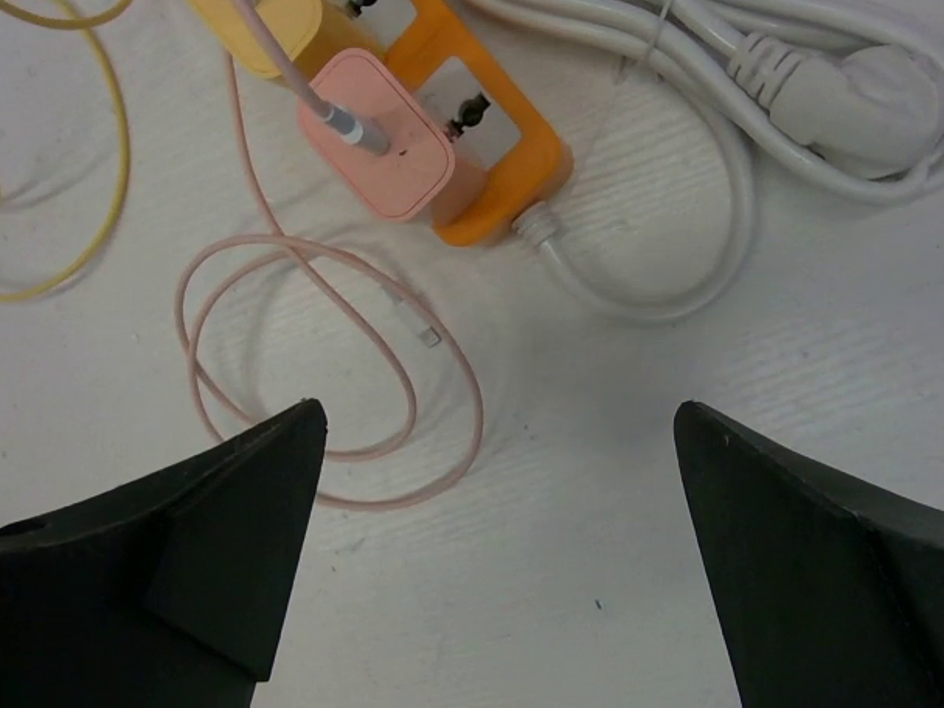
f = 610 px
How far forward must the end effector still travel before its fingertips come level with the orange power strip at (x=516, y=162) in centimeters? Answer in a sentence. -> The along-axis distance from the fingertips to the orange power strip at (x=516, y=162) works out to 8.0 centimetres.
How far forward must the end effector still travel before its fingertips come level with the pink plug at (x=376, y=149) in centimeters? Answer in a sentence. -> The along-axis distance from the fingertips to the pink plug at (x=376, y=149) works out to 5.0 centimetres.
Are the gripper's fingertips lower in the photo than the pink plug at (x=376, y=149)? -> Yes.
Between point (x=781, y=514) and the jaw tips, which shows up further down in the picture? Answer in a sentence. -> In the picture, point (x=781, y=514) appears further down.
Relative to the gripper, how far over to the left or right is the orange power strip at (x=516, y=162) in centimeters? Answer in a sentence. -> Centering the tool tip on the orange power strip at (x=516, y=162) calls for a sideways translation of 0.5 centimetres right.
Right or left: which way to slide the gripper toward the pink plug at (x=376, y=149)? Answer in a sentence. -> Measured against the claw, the pink plug at (x=376, y=149) lies left.
